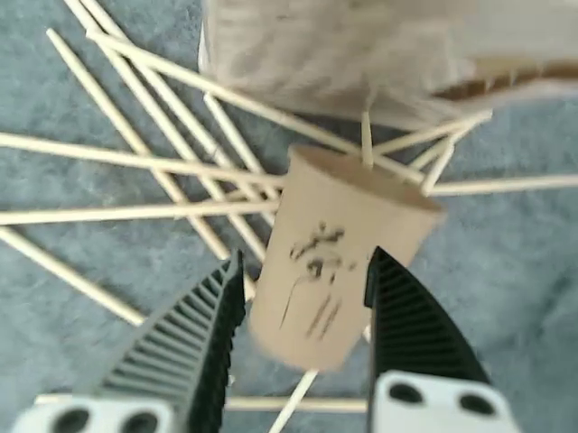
What's the range from the camera to the point at 352,252? Reply in plain English.
=> Its depth is about 15.7 centimetres.
Depth of the point at 463,278 from the viewer? Reply in plain English.
=> 23.6 centimetres, roughly.
Could you estimate how far the point at 466,158 is from the camera? Reply in plain English.
=> About 22.8 centimetres from the camera.
Distance of the point at 236,241 from the lens? Reply in plain English.
=> 22.2 centimetres from the camera.
checking depth order, the point at 164,133 or the point at 325,232 nearer the camera? Reply in plain English.
=> The point at 325,232 is nearer.
